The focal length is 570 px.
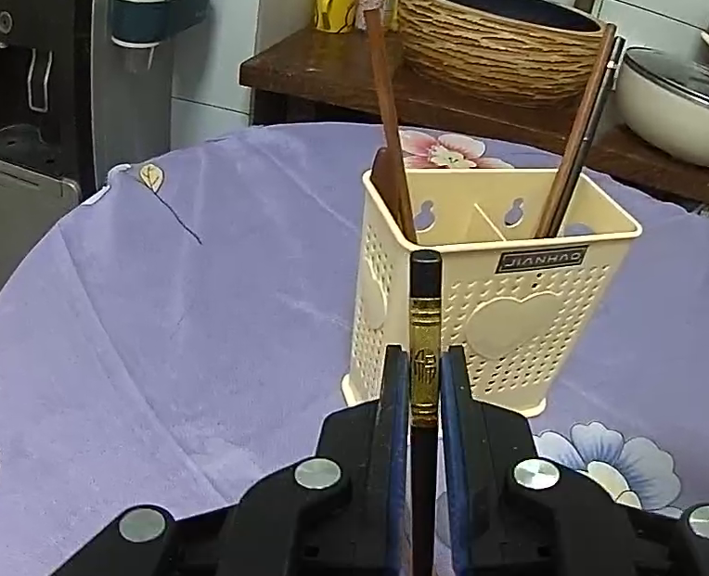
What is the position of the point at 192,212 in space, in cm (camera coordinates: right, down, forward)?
(-14.7, -6.5, 50.0)

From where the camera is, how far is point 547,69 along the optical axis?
0.78 metres

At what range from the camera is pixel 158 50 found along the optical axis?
882 mm

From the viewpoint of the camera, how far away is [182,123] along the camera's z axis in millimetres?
1029

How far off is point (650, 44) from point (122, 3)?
106.2 cm

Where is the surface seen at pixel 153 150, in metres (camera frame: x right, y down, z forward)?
(-0.384, -0.248, 1.011)

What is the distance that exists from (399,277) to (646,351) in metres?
0.29

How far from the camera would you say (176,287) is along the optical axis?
426 mm

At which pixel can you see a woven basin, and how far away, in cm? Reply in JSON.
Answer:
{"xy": [496, 38], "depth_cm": 75.7}

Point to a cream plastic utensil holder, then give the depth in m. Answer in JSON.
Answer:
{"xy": [501, 306], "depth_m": 0.283}

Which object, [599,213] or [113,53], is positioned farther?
[113,53]

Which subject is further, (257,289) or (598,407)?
(257,289)

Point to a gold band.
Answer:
[425,358]

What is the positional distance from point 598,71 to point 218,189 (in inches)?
14.14

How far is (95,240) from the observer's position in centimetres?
45.0

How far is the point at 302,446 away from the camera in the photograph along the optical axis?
1.104 feet

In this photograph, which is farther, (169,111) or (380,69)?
(169,111)

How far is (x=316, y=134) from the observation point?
0.64 meters

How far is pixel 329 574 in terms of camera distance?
0.226 ft

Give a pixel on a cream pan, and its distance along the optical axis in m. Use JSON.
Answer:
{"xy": [690, 102], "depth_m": 0.693}

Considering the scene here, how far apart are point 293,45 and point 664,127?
25.61 inches

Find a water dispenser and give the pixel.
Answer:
(32, 32)
